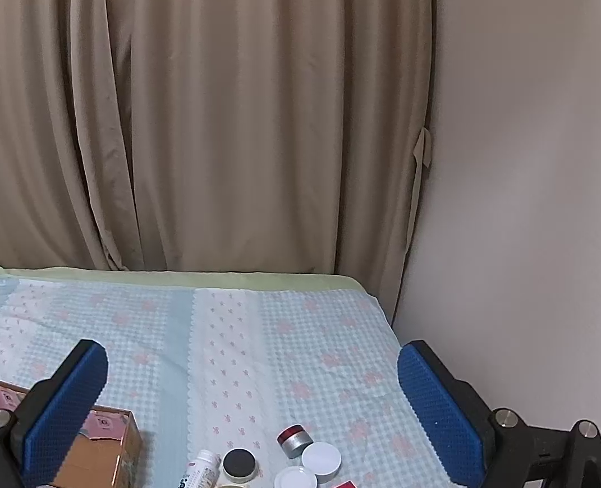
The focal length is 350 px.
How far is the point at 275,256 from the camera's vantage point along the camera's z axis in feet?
3.400

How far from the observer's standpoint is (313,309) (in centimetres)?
89.0

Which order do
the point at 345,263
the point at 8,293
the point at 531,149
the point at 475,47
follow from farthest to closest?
1. the point at 345,263
2. the point at 8,293
3. the point at 475,47
4. the point at 531,149

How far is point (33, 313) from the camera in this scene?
70.1 cm

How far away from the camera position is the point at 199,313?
0.821 metres

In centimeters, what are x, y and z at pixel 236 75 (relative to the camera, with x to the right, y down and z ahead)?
(-15.0, -42.6, 78.9)

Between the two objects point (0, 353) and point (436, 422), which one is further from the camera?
point (0, 353)

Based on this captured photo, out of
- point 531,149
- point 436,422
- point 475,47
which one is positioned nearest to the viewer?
point 436,422

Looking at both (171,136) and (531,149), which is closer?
(531,149)

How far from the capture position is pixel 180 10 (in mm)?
684

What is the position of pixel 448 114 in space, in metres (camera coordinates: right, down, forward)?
(0.404, -0.338, 0.819)

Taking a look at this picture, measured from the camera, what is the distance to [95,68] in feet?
2.356

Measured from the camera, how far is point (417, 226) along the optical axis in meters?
1.020

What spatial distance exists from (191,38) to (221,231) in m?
0.547

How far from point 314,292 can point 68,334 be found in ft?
2.156

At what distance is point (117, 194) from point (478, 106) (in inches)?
40.04

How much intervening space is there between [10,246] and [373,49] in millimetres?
1292

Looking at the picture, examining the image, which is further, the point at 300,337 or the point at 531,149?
the point at 300,337

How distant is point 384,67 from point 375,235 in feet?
1.702

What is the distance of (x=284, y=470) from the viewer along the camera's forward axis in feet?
1.540

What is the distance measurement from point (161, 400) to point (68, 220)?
67.5cm

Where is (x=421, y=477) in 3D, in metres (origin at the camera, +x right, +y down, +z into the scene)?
(0.236, 0.414, 0.492)

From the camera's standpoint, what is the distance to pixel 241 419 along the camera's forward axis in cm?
58.3
